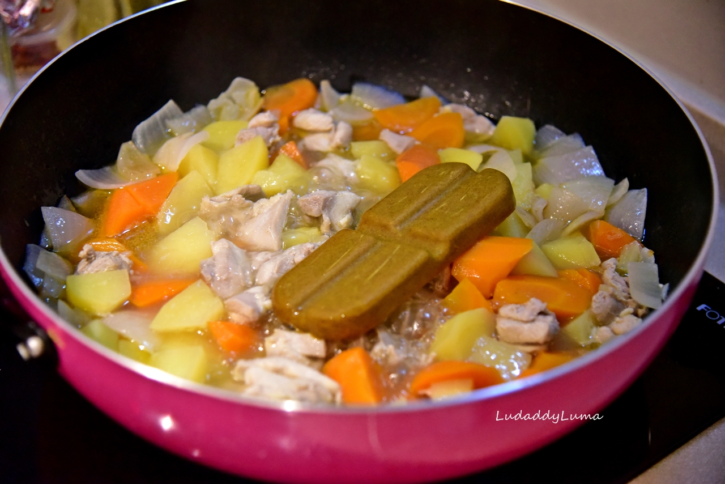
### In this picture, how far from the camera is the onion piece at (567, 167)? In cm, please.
Roughly 41.3 centimetres.

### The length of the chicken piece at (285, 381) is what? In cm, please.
Probably 3.8 centimetres.

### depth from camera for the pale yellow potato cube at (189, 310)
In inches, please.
That's 13.3 inches.

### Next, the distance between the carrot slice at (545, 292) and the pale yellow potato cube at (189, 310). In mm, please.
About 137 millimetres apart.

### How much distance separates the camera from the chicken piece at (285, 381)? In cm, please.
29.9 centimetres from the camera.

